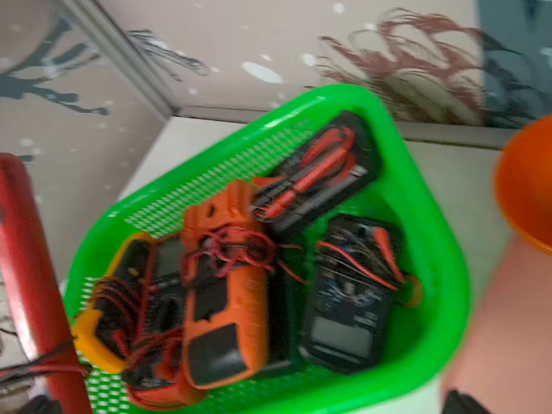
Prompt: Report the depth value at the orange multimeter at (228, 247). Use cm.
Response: 34.8cm from the camera.

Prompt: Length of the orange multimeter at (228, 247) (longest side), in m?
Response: It's about 0.163m long.

